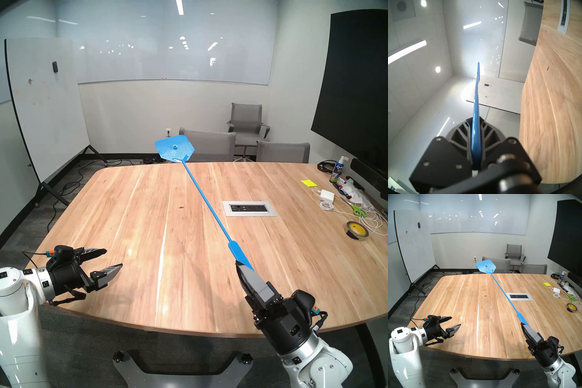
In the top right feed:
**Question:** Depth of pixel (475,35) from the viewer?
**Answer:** About 2.549 m

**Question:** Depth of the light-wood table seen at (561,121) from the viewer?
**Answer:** About 0.308 m

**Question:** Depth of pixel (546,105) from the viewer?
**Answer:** About 0.457 m

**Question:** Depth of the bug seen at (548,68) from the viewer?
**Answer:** About 0.524 m

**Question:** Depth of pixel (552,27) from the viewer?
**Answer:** About 0.482 m

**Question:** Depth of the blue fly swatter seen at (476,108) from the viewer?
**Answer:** About 0.126 m

